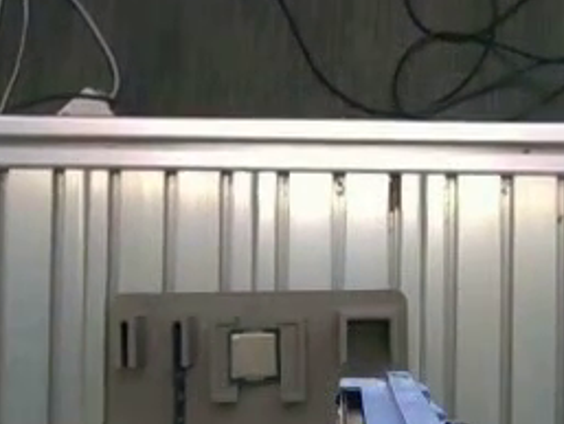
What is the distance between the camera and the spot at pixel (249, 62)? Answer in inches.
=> 59.0 inches
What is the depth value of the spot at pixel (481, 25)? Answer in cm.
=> 147.2 centimeters
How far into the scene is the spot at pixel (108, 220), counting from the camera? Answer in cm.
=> 63.3 centimeters
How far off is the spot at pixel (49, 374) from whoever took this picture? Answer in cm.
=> 62.7 centimeters
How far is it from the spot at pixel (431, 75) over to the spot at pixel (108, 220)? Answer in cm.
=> 94.9 centimeters
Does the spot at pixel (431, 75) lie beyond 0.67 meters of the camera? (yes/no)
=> yes
